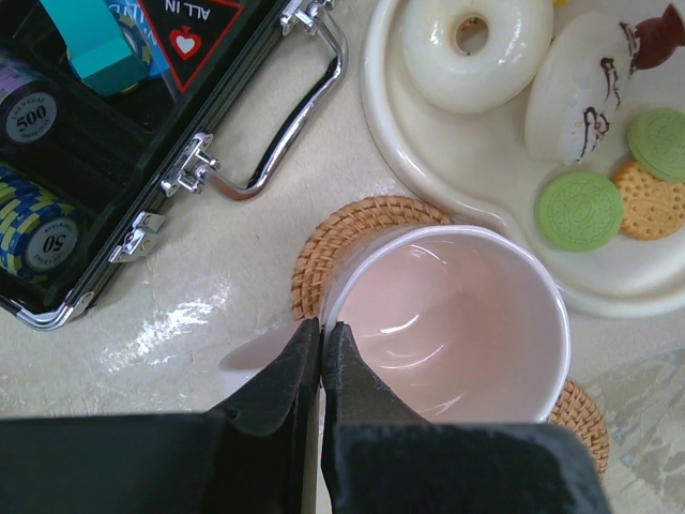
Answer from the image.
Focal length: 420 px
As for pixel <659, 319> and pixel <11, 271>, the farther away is pixel <659, 319>.
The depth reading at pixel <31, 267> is 188 millimeters.
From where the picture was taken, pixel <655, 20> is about 198 millimeters away.
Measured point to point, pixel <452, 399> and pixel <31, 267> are 198 millimeters apart.
